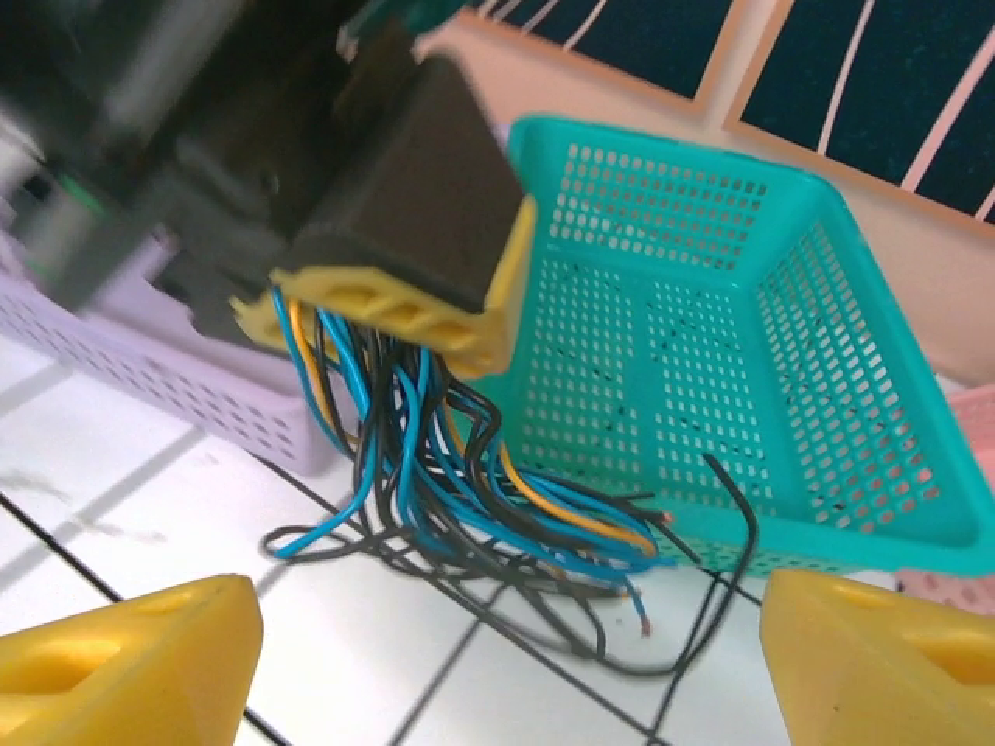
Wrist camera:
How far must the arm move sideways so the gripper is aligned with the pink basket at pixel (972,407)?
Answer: Estimate: 12.0 in to the right.
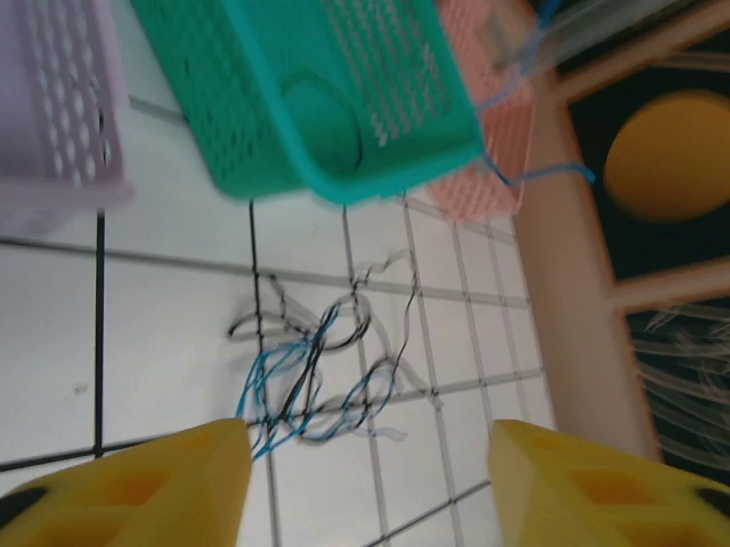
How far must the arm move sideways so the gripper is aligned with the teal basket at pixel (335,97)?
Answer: Estimate: 1.2 in to the left.
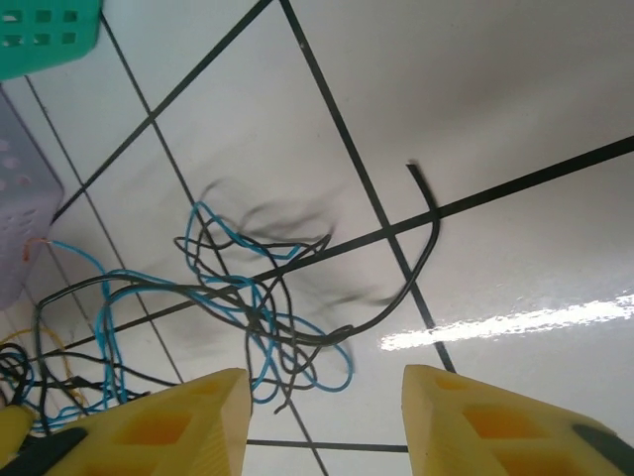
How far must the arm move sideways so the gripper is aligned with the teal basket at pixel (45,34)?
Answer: Estimate: 5.0 in to the left.
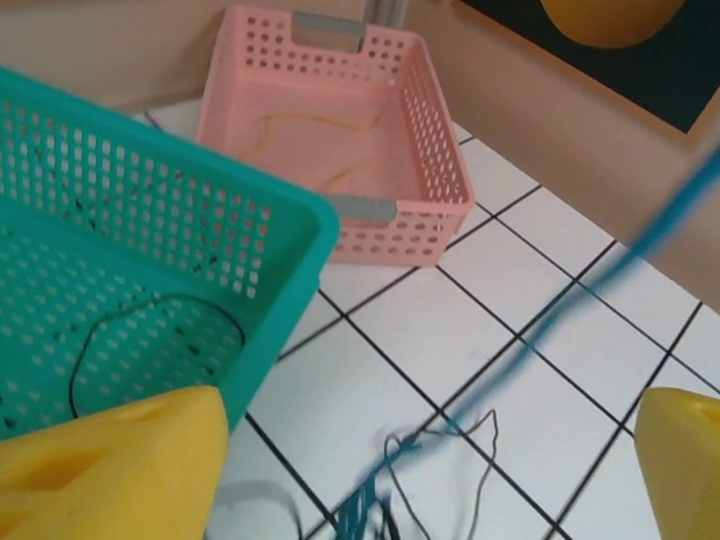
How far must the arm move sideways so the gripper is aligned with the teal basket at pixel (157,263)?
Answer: Estimate: 7.7 in to the left.
